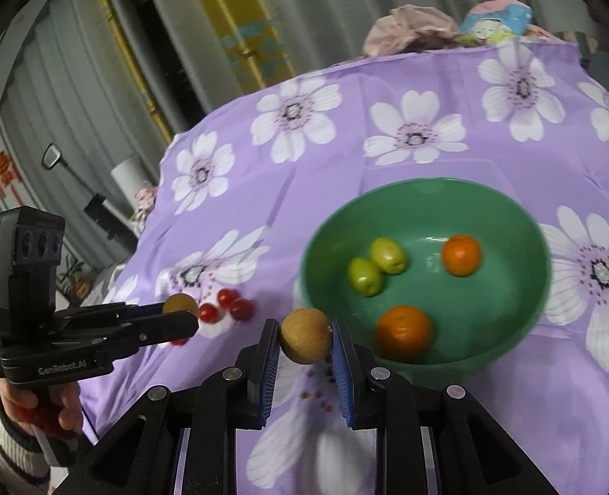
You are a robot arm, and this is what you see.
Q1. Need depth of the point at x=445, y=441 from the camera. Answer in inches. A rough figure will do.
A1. 2 inches, roughly.

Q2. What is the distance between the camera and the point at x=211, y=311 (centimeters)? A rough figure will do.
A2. 30 centimeters.

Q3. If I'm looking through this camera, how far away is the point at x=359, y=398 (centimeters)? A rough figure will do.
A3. About 7 centimeters from the camera.

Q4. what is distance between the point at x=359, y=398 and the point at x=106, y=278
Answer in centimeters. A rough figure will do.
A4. Around 239 centimeters.

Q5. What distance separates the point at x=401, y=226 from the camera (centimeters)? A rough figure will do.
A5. Around 27 centimeters.

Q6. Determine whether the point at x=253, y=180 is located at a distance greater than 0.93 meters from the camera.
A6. no

